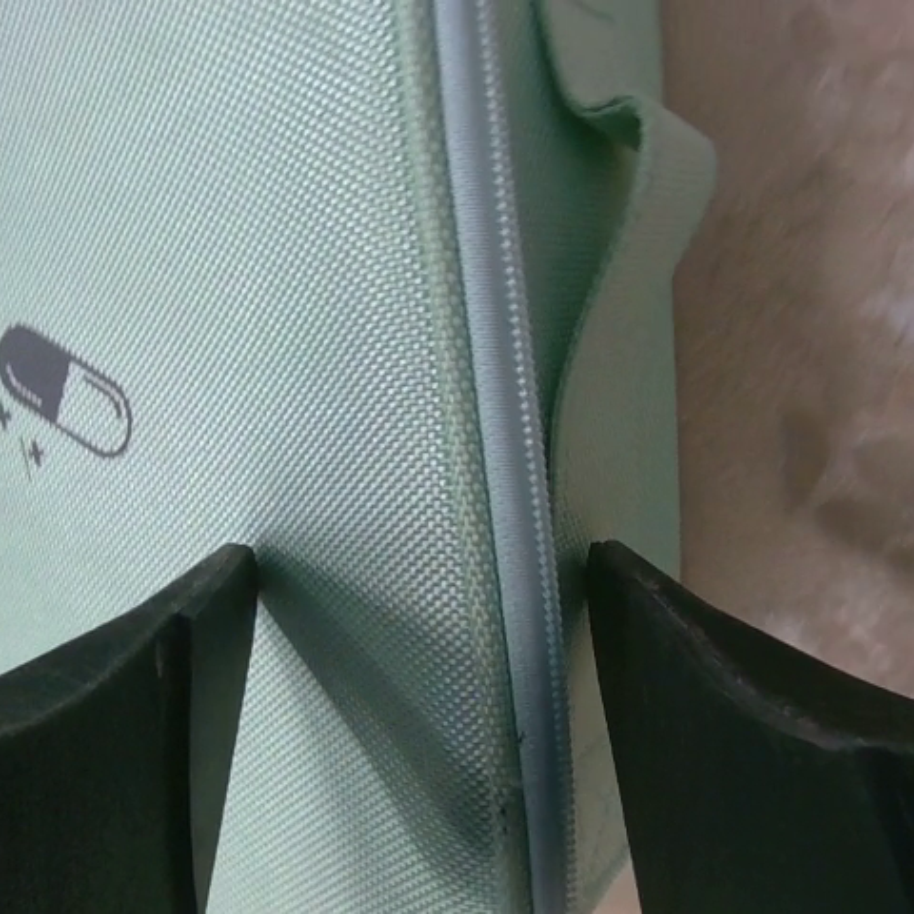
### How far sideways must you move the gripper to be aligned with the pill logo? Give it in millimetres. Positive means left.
+73

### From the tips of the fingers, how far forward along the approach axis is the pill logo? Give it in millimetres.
34

